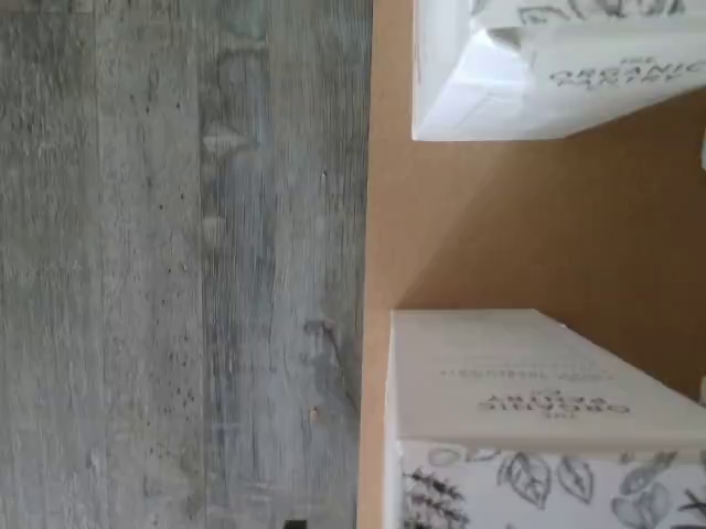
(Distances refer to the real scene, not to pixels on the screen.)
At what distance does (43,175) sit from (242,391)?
0.162 meters

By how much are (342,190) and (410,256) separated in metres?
0.087

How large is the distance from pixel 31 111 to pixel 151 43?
7.6 centimetres

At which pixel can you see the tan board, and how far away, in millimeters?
(530, 220), 296 millimeters

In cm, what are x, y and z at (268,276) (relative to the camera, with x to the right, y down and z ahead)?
(-5.3, 0.0, 37.6)

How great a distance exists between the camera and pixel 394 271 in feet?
0.992

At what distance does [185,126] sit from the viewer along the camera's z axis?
366mm

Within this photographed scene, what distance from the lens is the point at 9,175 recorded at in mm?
368

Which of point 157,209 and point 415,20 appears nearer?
point 415,20

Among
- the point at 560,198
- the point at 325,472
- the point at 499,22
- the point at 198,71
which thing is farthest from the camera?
the point at 325,472

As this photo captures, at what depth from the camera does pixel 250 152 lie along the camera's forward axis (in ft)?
1.207

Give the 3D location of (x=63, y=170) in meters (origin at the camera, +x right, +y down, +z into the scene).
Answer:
(-0.164, -0.058, 0.368)

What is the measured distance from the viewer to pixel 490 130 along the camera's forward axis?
0.251 metres

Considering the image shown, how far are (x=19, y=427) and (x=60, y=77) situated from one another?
19.8cm

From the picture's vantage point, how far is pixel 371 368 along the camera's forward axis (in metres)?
0.309

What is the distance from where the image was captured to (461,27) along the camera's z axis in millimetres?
129

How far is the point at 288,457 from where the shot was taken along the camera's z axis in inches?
15.27

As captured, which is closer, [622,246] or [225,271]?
[622,246]
